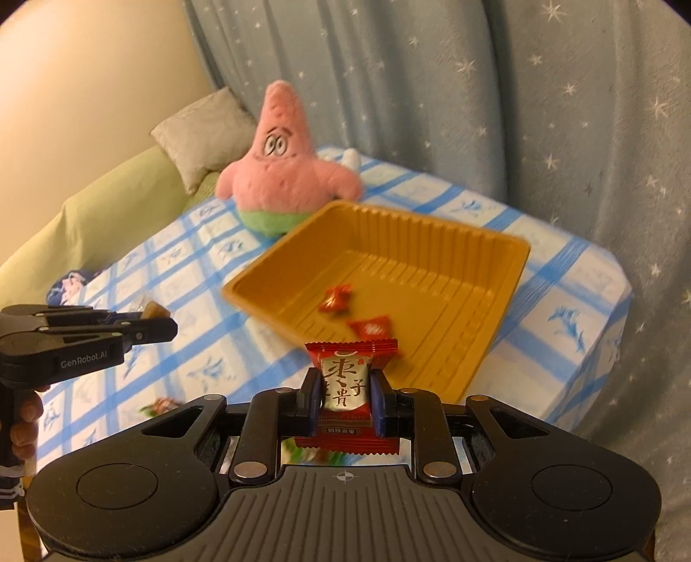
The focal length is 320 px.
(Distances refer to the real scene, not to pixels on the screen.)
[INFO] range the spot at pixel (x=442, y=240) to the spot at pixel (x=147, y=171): 144.7 cm
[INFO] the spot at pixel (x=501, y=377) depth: 26.7 cm
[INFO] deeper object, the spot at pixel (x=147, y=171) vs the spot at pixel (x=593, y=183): The spot at pixel (x=147, y=171)
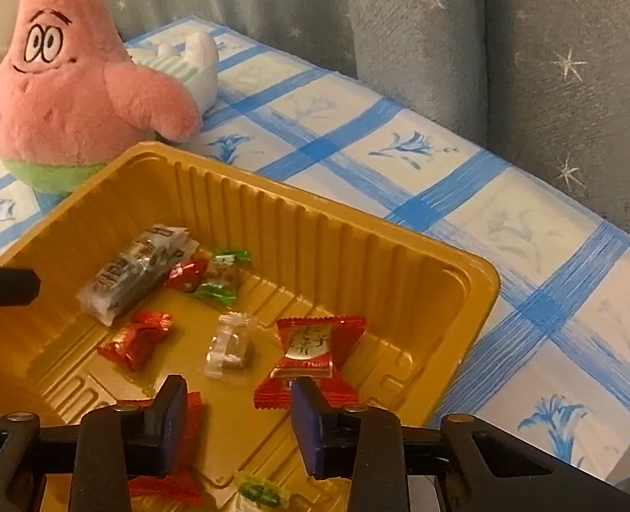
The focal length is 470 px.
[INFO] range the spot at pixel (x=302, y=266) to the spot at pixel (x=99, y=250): 15.1 cm
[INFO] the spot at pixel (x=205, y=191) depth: 30.9 cm
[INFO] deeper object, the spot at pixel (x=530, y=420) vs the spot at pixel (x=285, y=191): The spot at pixel (x=285, y=191)
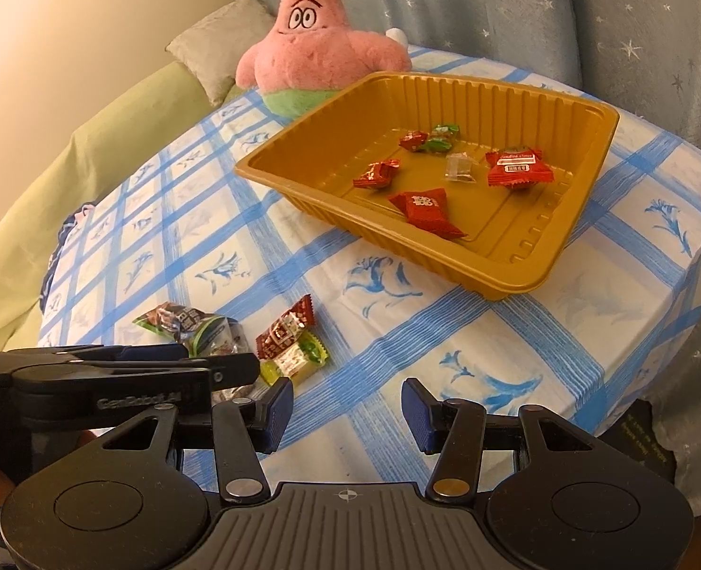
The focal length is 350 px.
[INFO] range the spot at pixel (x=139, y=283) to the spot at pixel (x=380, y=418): 34.0 cm
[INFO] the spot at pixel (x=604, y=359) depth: 16.2 cm
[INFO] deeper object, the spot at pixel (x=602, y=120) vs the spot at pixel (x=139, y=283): The spot at pixel (x=139, y=283)
